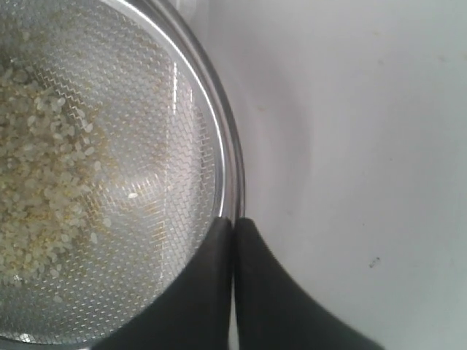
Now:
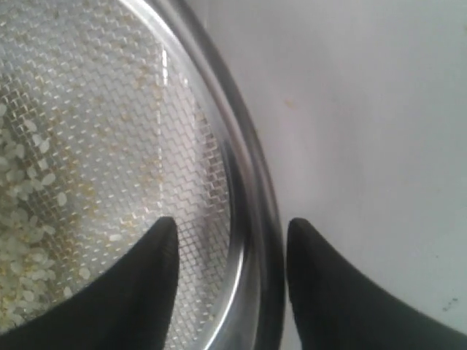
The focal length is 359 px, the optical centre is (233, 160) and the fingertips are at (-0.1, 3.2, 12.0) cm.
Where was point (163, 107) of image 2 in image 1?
[173, 104]
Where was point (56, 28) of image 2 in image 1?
[106, 50]
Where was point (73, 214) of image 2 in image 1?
[103, 178]
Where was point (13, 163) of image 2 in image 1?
[66, 139]
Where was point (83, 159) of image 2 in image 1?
[115, 138]
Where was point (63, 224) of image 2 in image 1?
[95, 185]
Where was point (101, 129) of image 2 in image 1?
[129, 118]
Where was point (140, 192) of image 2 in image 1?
[152, 163]
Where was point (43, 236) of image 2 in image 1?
[80, 193]
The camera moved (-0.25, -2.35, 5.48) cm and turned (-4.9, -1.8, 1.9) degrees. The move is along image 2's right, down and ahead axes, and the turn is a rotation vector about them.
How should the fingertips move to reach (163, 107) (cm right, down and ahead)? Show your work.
Match in image 1: (173, 104)
Lens distortion: small
Corrected for the turn = (173, 104) rotated by (4.9, 1.8, -1.9) degrees = (181, 74)
Disparity in y = 74 − 107 = -33 px
Pixels from centre = 74 − 160 = -86 px
Depth = (focal length × move down − pixels from centre × move ahead) / disparity = (359 × (-2.35) − (-86) × 5.48) / (-33) = (-843.65 − (-471.28)) / (-33) = -372.37 / (-33) = 11.3 cm
Right of the camera = (x − centre x) × depth / focal length = (163 − 233) × 11.3 / 359 = -2.2 cm
Down from the camera = (y − centre y) × depth / focal length = (107 − 160) × 11.3 / 359 = -1.7 cm
Offset = (right, down, depth) − fingertips = (-2.2, -1.7, 11.3) − (-0.1, 3.2, 12.0) = (-2.1, -4.9, -0.7) cm
Between the fingers? no
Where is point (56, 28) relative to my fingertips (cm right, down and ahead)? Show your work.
Match in image 1: (106, 50)
Lens distortion: small
Corrected for the turn = (106, 50) rotated by (4.9, 1.8, -1.9) degrees = (111, 21)
Disparity in x = 111 − 56 = 55 px
Pixels from centre = 111 − 233 = -122 px
Depth = (focal length × move right − pixels from centre × move ahead) / disparity = (359 × (-0.25) − (-122) × 5.48) / 55 = (-89.75 − (-668.56)) / 55 = 578.81 / 55 = 10.5 cm
Right of the camera = (x − centre x) × depth / focal length = (56 − 233) × 10.5 / 359 = -5.2 cm
Down from the camera = (y − centre y) × depth / focal length = (28 − 160) × 10.5 / 359 = -3.9 cm
Offset = (right, down, depth) − fingertips = (-5.2, -3.9, 10.5) − (-0.1, 3.2, 12.0) = (-5.1, -7.1, -1.5) cm
Between the fingers? no
